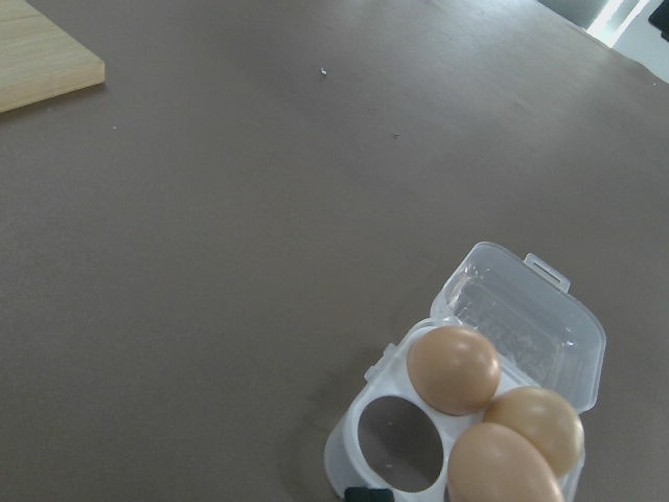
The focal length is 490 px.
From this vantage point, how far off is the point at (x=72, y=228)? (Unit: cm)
26.0 cm
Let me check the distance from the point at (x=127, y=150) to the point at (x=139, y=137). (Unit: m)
0.017 m
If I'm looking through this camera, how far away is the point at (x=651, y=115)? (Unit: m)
0.764 m
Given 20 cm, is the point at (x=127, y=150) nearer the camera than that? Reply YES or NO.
NO
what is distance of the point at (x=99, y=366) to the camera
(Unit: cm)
21.9 cm
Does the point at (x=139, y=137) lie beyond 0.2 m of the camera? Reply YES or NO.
YES
